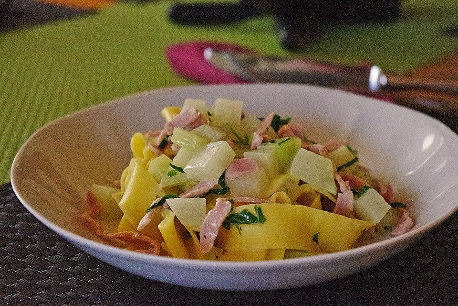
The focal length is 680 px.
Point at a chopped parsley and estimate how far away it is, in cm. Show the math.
Pixel: (244, 218)
Edge pixels: (221, 224), (263, 214)
Size in the image = √((263 − 221)² + (224 − 214)²) = 43 px
Actual size ≈ 1.9 cm
Depth = focal length × actual size ÷ size in the image = 680 × 1.9 ÷ 43 = 30.0 cm
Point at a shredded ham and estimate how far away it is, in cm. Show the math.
Pixel: (124, 236)
Edge pixels: (82, 216), (160, 249)
Size in the image = √((160 − 82)² + (249 − 216)²) = 85 px
Actual size ≈ 4.0 cm
Depth = focal length × actual size ÷ size in the image = 680 × 4.0 ÷ 85 = 32.0 cm
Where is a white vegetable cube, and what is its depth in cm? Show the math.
Pixel: (210, 161)
Edge pixels: (188, 176), (231, 148)
Size in the image = √((231 − 188)² + (176 − 148)²) = 51 px
Actual size ≈ 2.4 cm
Depth = focal length × actual size ÷ size in the image = 680 × 2.4 ÷ 51 = 32.0 cm
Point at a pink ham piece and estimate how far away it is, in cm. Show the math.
Pixel: (213, 224)
Edge pixels: (201, 251), (224, 198)
Size in the image = √((224 − 201)² + (251 − 198)²) = 58 px
Actual size ≈ 2.6 cm
Depth = focal length × actual size ÷ size in the image = 680 × 2.6 ÷ 58 = 30.5 cm
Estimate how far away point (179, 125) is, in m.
0.36
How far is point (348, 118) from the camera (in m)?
0.43
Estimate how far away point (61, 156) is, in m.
0.37
